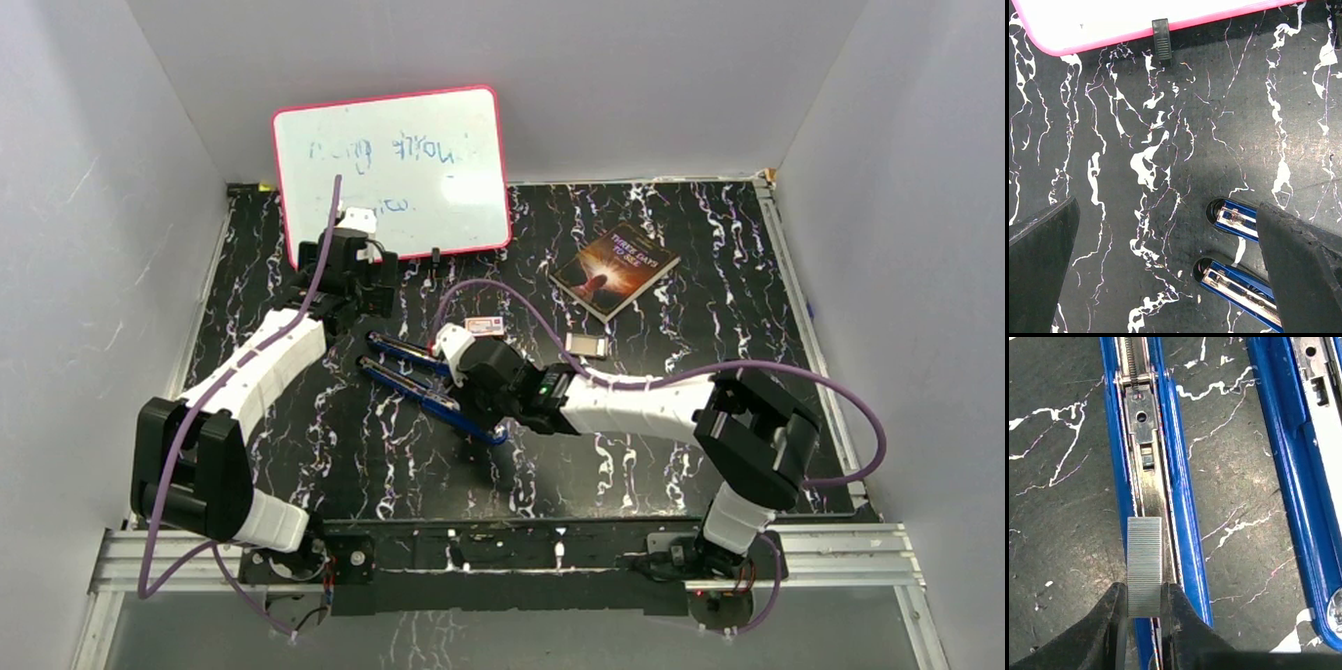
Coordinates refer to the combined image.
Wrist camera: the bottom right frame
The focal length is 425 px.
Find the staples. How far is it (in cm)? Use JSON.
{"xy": [1145, 566], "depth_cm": 14.5}
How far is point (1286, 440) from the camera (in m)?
0.181
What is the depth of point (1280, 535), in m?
0.195
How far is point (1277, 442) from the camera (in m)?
0.184
